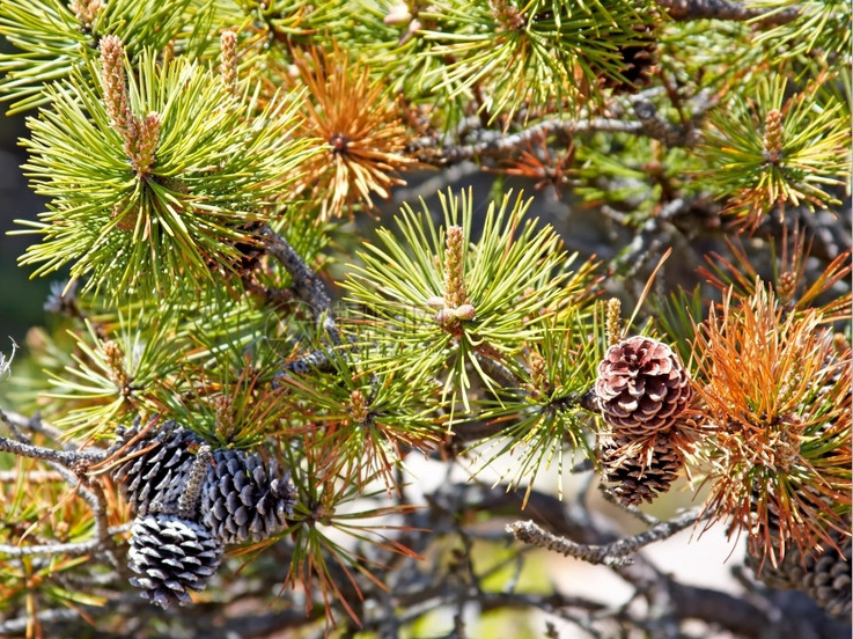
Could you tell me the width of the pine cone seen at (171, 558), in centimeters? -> 4.0 cm.
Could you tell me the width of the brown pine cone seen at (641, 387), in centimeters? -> 4.2 cm.
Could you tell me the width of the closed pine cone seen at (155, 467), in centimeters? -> 3.8 cm.
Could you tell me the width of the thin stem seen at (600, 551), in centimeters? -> 0.8 cm.
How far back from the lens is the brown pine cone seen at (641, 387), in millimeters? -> 604 mm.
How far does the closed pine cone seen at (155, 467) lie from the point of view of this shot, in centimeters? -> 66.3 cm.
